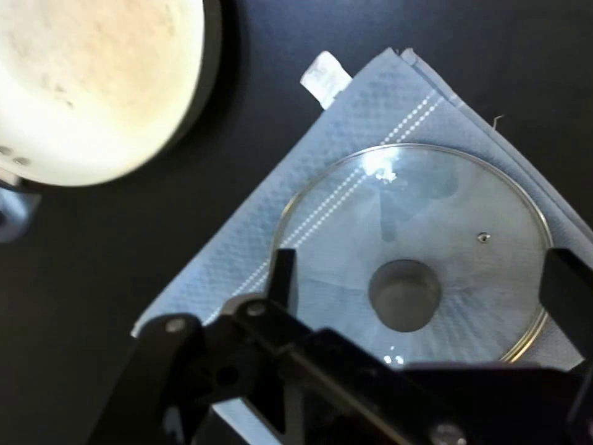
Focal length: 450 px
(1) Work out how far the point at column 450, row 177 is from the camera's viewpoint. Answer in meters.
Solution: 0.386 m
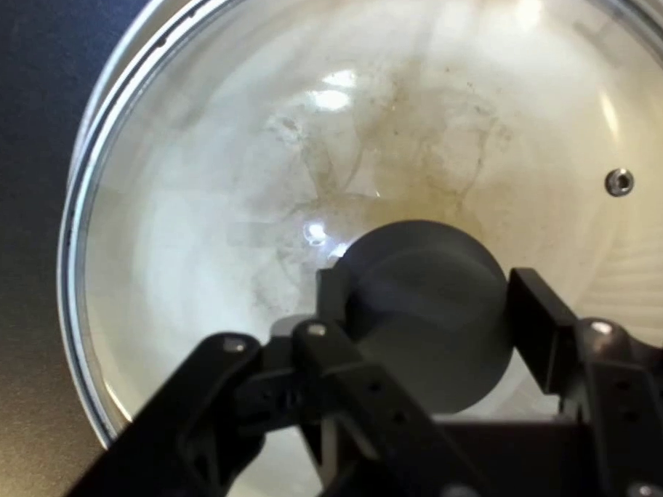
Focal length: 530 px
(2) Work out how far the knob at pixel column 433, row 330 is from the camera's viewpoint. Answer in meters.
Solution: 0.154 m
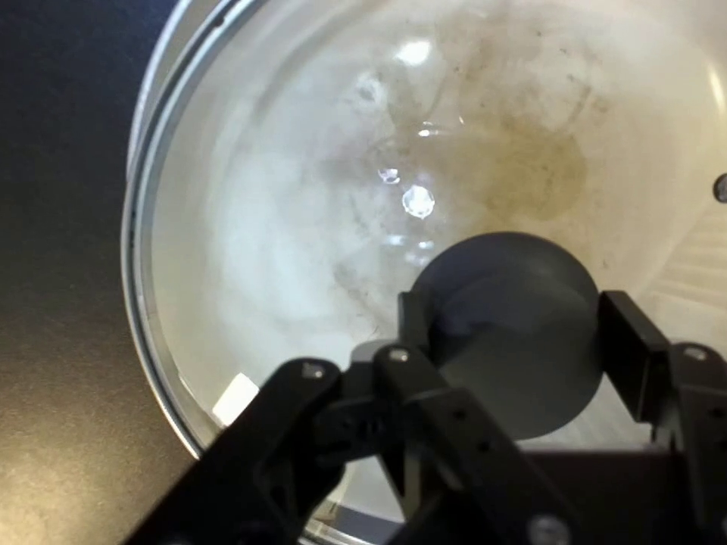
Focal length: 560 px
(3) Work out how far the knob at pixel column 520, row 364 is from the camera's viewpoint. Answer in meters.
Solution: 0.152 m
